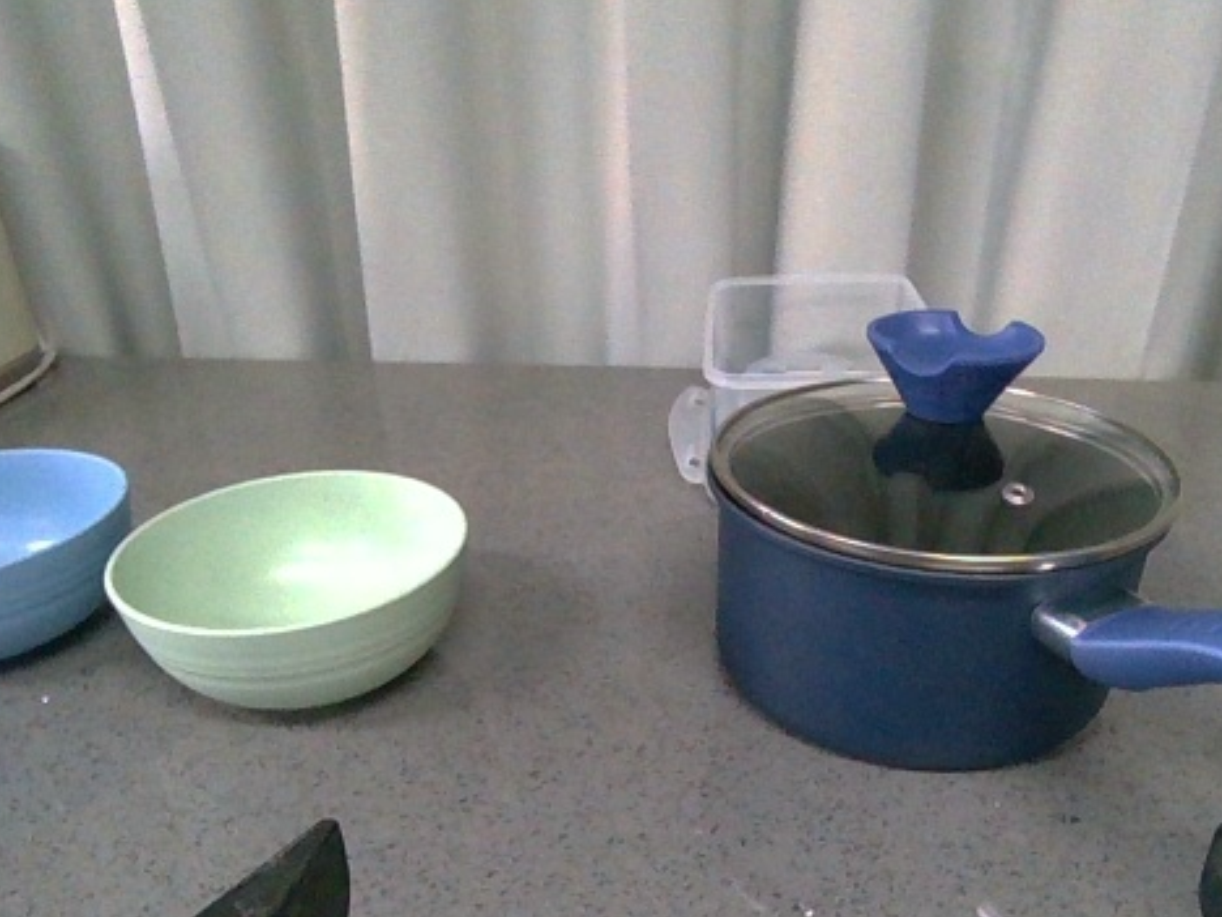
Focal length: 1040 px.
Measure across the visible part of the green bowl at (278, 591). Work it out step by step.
Physical size ≈ 12.7 cm
Edge pixels: (105, 589), (458, 589)
Size in the image = 458 − 105 = 353 px
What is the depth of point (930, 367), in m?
0.350
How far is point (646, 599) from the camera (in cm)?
47.7
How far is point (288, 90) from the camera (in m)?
0.709
